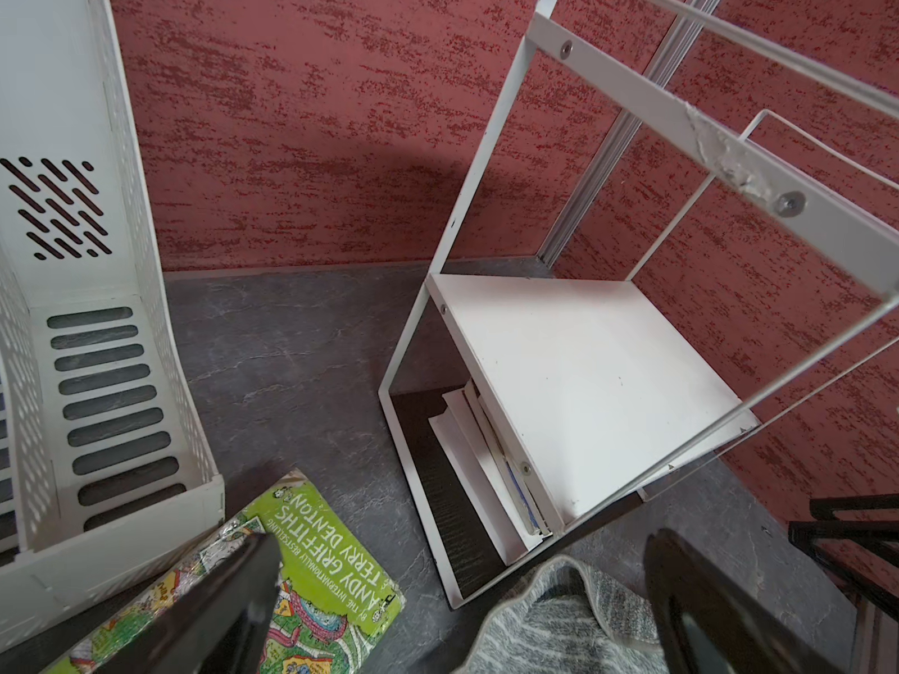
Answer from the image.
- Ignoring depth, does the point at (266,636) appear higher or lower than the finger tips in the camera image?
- lower
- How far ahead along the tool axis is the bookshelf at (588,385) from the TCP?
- 18.8 centimeters
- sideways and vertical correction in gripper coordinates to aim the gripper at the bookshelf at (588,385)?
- 10.0 centimeters right, then 8.1 centimeters down
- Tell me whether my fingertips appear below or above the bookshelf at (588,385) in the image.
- below
